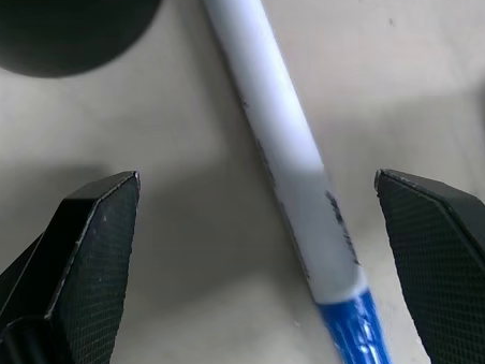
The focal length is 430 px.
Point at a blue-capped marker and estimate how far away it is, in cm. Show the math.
Location: (281, 158)
Endpoints: (271, 183), (322, 164)
Size in pixels = √((322 − 271)² + (183 − 164)²) = 54 px
True size ≈ 1.3 cm
Depth = focal length × true size ÷ size in pixels = 430 × 1.3 ÷ 54 = 10.4 cm
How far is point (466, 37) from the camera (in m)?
0.121
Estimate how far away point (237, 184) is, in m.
0.110
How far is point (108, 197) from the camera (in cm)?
8.4
